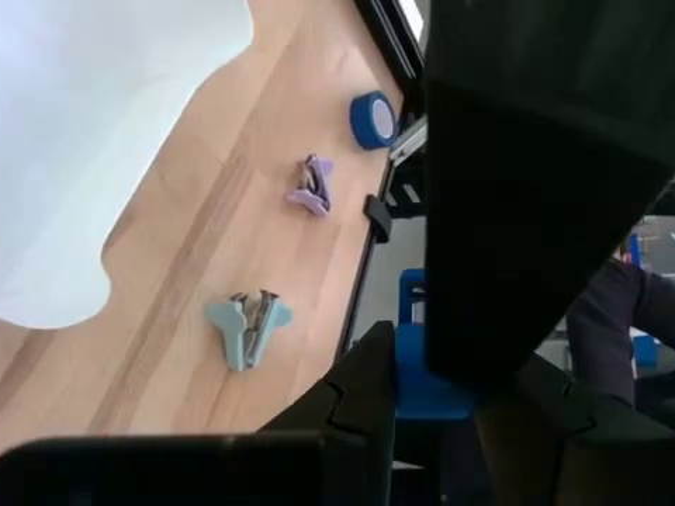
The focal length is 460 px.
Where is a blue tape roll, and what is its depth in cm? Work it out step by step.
Pixel: (373, 118)
Edges: (364, 94), (381, 146)
Size in the image = √((381 - 364)² + (146 - 94)²) = 55 px
Real size ≈ 5.7 cm
Depth = focal length × real size / size in the image = 460 × 5.7 / 55 = 47.7 cm
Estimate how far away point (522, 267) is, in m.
0.058
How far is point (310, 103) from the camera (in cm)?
42.4
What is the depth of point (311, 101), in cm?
42.6
